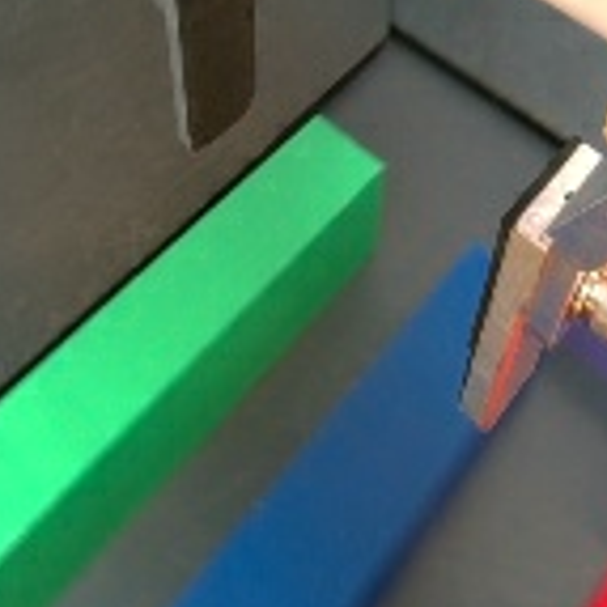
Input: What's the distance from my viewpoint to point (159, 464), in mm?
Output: Around 235 millimeters.
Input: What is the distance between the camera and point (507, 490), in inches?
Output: Maybe 9.5 inches.
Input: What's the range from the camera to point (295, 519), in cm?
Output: Looks like 19.5 centimeters.
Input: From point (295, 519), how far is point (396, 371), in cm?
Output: Estimated: 5.3 centimeters.
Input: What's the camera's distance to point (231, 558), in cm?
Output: I'd estimate 18.9 centimeters.
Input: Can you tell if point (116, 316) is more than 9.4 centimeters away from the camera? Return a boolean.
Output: true
